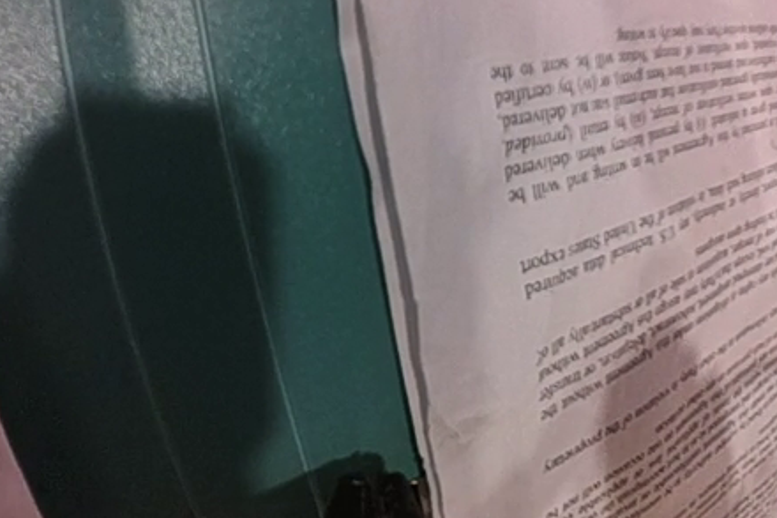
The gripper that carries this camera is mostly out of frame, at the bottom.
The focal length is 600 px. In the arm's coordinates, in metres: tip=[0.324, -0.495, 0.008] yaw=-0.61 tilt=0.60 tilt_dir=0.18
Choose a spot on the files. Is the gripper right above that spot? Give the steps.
Files: at (643, 216)
Going straight down, the gripper lands at: (367, 494)
Error right in the image ≈ 0.064 m
Error up in the image ≈ 0.047 m
Image right, in the arm's axes = (cos(yaw), sin(yaw)) = (cos(-0.61), sin(-0.61)) = (0.820, -0.573)
Image up, in the arm's axes = (-sin(yaw), cos(yaw)) = (0.573, 0.820)
Move = error right × image right + error up × image up = 0.064 × (0.820, -0.573) + 0.047 × (0.573, 0.820) = (0.079, 0.002) m
Target = tip + move = (0.324, -0.495) + (0.079, 0.002) = (0.403, -0.493) m
Distance to move = √(0.079² + 0.002²) = 0.079 m
Lined up (within 0.02 m)? 0.079 ≥ 0.02, so no
